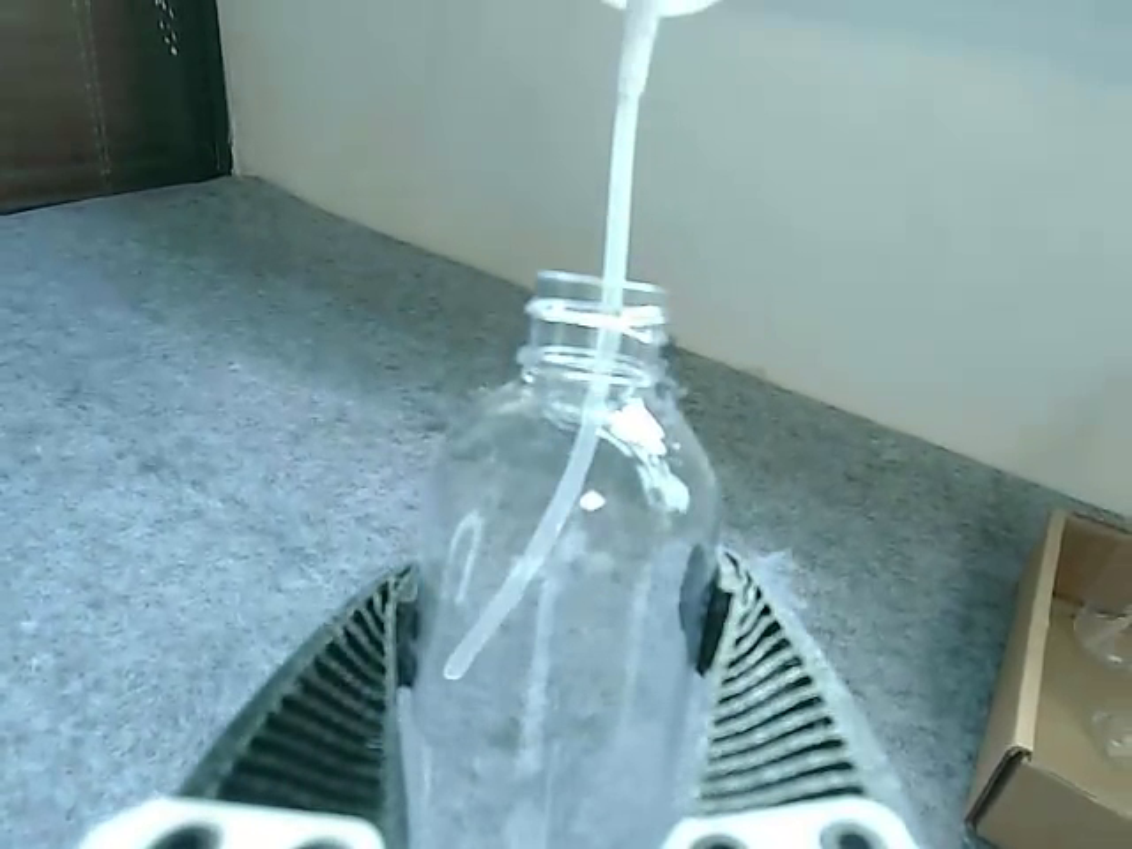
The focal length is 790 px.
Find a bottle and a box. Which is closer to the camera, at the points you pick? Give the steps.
Bottle: at (563, 743), depth ≈ 11.9 cm
Box: at (1047, 791), depth ≈ 23.2 cm
Compare the depths: 11.9 < 23.2
Closer to the camera: bottle
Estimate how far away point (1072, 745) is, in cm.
29.0
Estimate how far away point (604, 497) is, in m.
0.115
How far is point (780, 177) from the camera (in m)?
0.464
